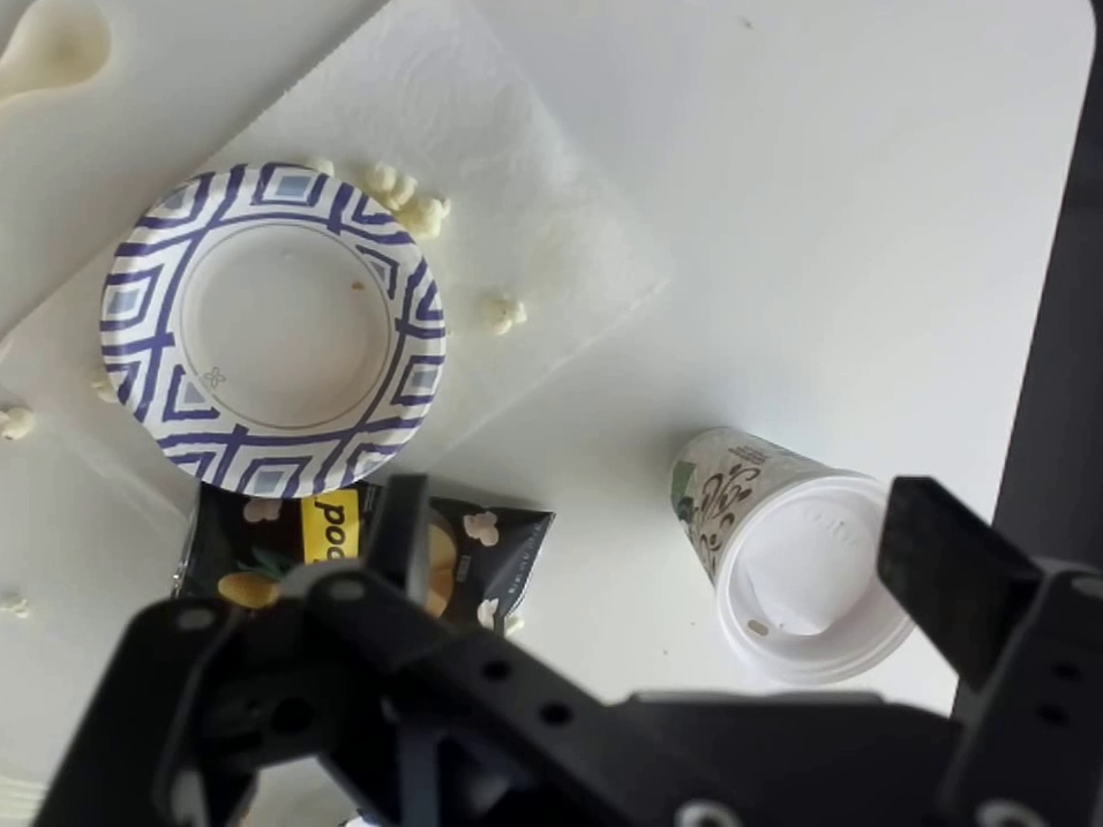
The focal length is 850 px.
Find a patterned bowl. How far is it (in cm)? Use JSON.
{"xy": [276, 458], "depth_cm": 40.3}
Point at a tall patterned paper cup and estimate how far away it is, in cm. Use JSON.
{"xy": [736, 486], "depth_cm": 37.2}
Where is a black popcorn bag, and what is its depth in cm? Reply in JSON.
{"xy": [489, 550], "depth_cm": 42.1}
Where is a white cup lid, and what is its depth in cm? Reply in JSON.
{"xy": [804, 563], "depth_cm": 35.8}
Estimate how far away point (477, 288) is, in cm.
41.4
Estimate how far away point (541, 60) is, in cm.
39.1
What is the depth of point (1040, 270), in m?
0.450
